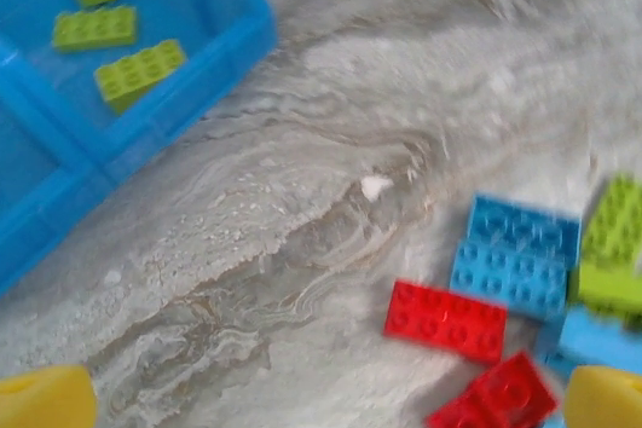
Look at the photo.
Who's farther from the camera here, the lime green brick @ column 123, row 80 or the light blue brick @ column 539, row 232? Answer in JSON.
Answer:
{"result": "lime green brick"}
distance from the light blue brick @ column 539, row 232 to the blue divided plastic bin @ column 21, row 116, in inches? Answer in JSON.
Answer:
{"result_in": 12}
